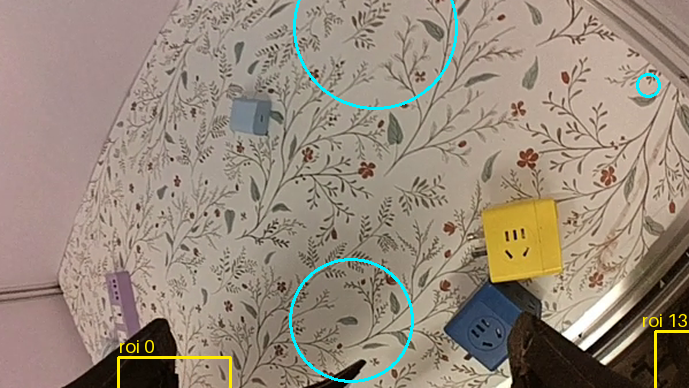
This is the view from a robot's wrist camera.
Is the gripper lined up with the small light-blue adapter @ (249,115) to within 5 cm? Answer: nope
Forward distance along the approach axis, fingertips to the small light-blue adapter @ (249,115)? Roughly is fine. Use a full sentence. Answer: In the gripper's forward direction, the gap from the tips to the small light-blue adapter @ (249,115) measures 37 cm.
